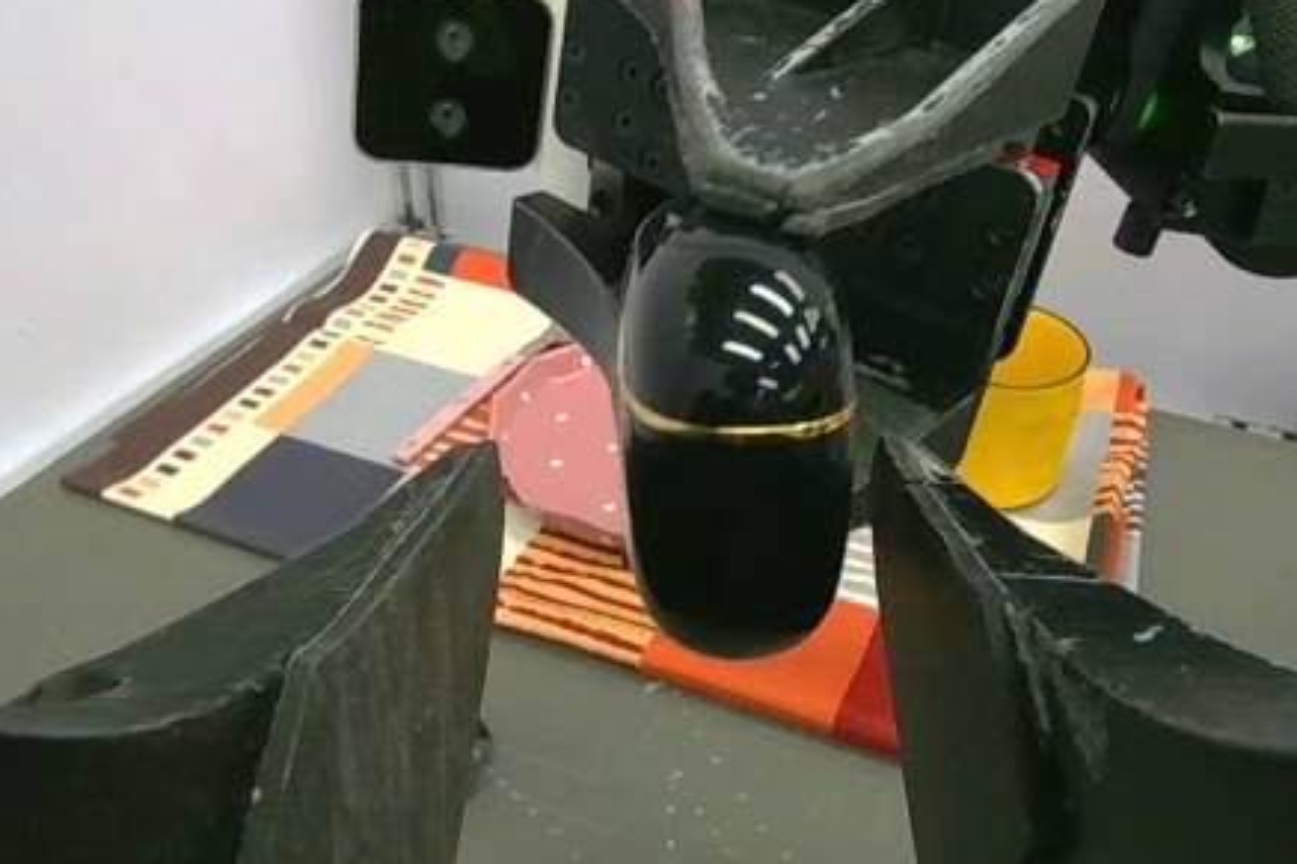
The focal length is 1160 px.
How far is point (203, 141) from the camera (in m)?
0.783
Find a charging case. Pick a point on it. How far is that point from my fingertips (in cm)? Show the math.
Where the fingertips would meet: at (681, 469), depth ≈ 14.9 cm
Charging case: at (737, 452), depth ≈ 10.7 cm
Forward = object depth − fingertip depth = 10.7 − 14.9 = -4.2 cm
Right of the fingertips ≈ 0.5 cm
Down from the fingertips ≈ -0.7 cm
Distance = √(forward² + right² + down²) = √((-4.2)² + 0.5² + (-0.7)²) = 4.3 cm
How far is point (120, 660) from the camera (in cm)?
8.1
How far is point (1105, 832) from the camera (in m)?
0.067
